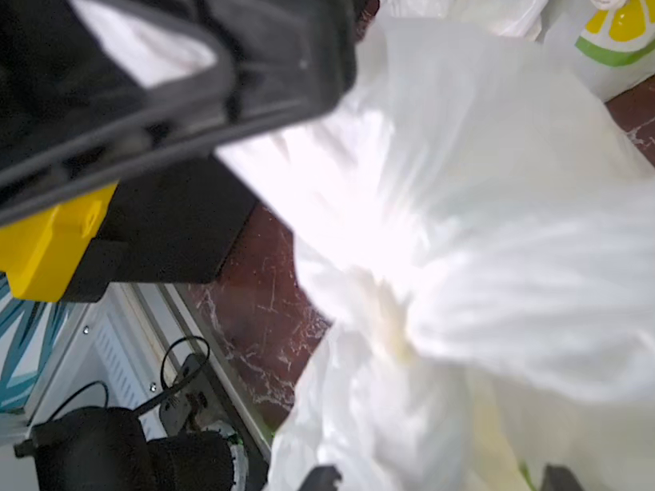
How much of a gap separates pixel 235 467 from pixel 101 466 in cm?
11.1

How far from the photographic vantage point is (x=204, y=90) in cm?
8.0

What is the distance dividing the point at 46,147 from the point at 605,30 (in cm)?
26.1

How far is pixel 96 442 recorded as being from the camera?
392mm

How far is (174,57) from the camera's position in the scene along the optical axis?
0.269 ft

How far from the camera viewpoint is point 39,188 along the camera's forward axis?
9.7 cm

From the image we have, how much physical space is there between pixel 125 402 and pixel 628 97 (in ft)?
1.790

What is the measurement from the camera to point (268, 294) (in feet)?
1.602

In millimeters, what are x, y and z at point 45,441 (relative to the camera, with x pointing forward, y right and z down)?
(387, -165, 109)

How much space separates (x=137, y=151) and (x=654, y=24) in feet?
0.796

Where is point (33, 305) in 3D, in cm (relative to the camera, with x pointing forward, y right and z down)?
(69.7, -31.8, 5.7)

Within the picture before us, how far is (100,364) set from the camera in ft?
2.175

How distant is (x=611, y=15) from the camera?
0.247 meters

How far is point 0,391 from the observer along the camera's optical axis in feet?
2.428

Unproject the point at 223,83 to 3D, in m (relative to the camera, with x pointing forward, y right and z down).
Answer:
(0.078, -0.014, -0.021)

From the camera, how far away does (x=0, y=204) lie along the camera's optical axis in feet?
0.328
